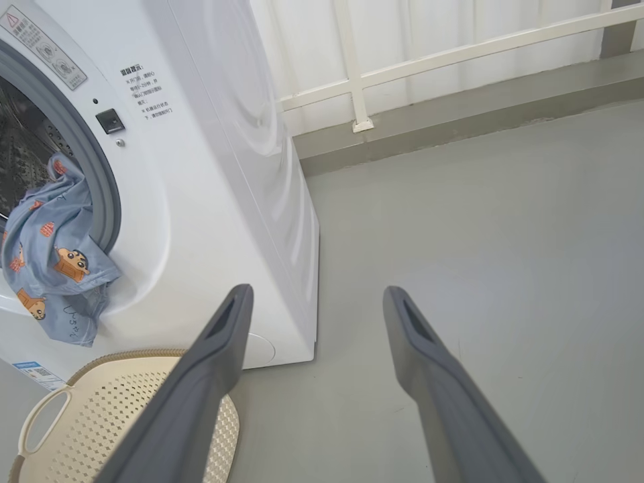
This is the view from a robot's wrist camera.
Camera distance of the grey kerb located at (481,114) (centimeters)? Approximately 87.6 cm.
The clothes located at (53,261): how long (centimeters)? Maybe 22.9 cm.
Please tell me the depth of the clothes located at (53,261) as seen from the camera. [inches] Roughly 15.9 in.
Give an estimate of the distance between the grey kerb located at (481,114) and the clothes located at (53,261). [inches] My estimate is 39.1 in.
